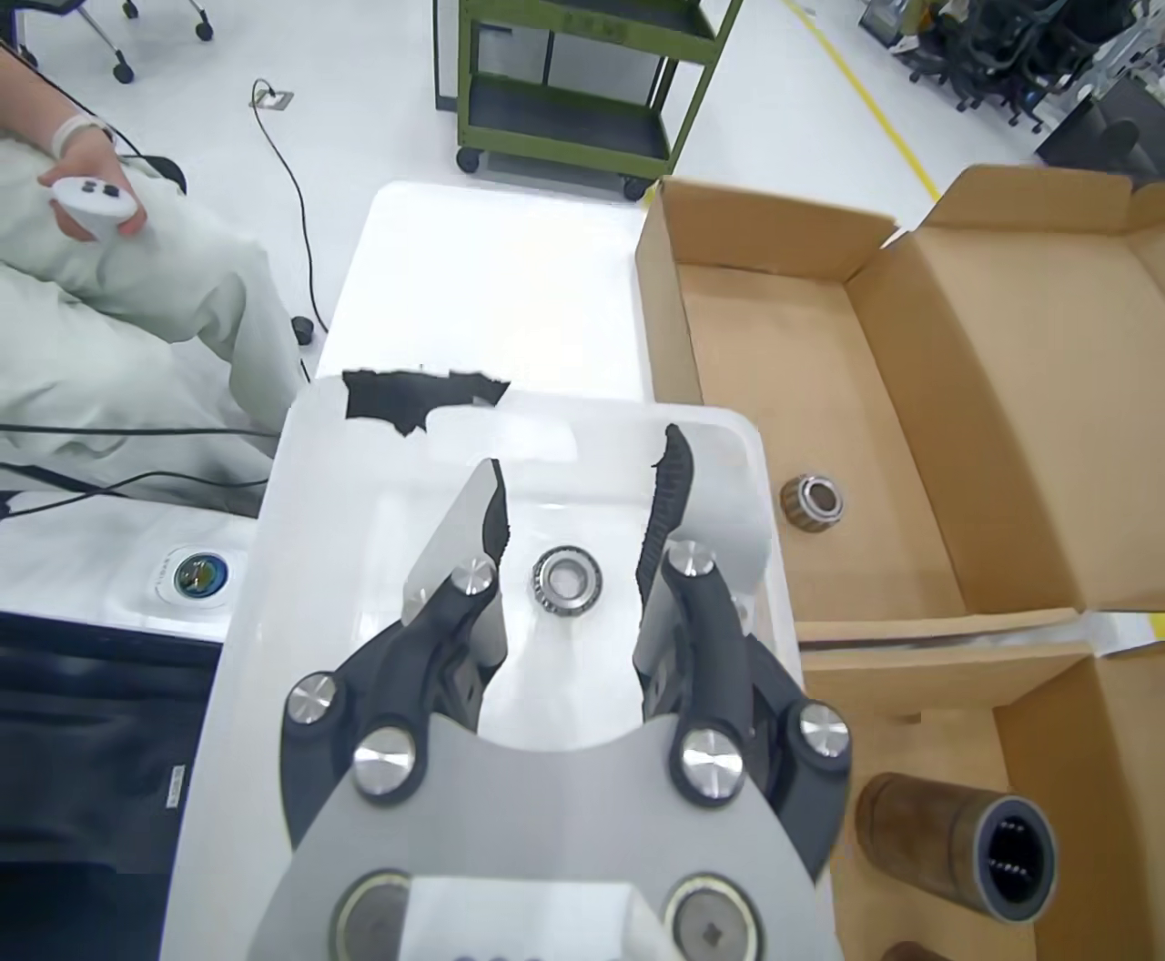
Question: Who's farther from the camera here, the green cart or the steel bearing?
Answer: the green cart

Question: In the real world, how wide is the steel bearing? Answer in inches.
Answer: 1.5 in

